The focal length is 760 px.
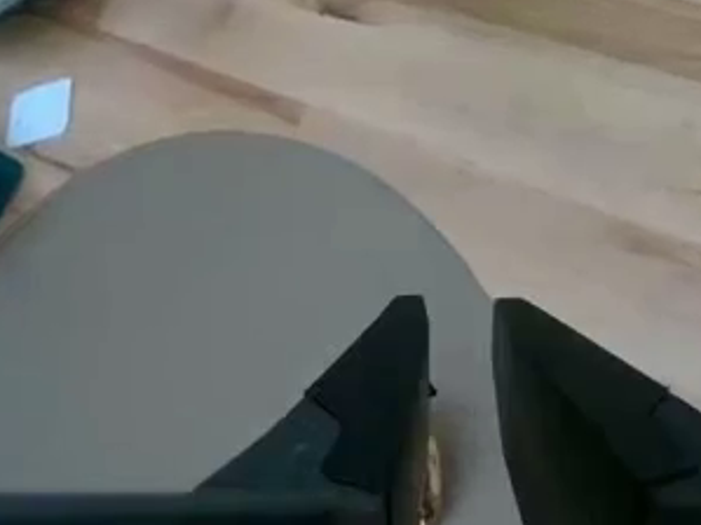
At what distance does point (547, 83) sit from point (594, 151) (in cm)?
3.6

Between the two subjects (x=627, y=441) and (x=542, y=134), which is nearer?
(x=627, y=441)

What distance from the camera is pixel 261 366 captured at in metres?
0.327

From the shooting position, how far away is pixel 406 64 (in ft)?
1.083

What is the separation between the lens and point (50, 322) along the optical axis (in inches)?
15.65

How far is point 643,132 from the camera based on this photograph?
27.0 centimetres

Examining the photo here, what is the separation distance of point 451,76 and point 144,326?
18.3 cm

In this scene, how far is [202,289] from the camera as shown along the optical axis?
354 millimetres

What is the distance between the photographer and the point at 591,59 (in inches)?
11.30

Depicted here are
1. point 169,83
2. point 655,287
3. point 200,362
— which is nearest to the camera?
point 655,287

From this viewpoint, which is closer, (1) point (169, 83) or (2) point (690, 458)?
(2) point (690, 458)

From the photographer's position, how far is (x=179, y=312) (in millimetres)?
357

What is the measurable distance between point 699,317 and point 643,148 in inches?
2.53

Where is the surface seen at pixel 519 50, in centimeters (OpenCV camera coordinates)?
(7.0, -8.7, 30.4)

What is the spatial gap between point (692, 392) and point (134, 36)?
343 mm

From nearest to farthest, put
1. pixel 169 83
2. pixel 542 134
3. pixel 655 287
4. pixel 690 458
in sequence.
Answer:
1. pixel 690 458
2. pixel 655 287
3. pixel 542 134
4. pixel 169 83

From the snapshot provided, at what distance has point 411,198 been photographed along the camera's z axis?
1.022 feet

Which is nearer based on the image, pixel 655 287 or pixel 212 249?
pixel 655 287

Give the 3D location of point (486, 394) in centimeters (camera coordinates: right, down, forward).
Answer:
(4.9, 4.7, 27.6)

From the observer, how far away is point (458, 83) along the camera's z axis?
0.314 meters

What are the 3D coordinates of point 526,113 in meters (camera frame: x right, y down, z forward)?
(0.070, -0.059, 0.295)

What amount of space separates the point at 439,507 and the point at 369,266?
9.7 cm

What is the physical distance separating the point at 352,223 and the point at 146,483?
0.471 feet
